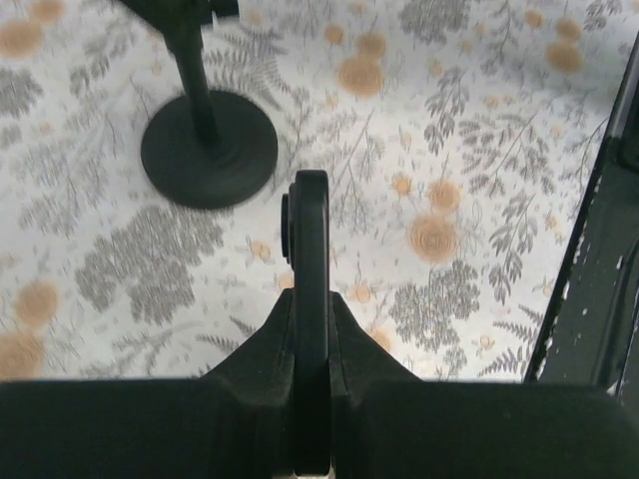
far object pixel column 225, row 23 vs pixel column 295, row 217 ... pixel column 225, row 23
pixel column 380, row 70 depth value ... 16.4 in
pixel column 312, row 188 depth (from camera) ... 3.8 in
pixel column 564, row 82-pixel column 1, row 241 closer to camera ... pixel column 1, row 241
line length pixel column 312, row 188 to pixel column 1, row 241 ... 13.1 in
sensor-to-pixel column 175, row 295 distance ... 12.8 in
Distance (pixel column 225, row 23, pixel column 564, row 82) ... 13.6 in
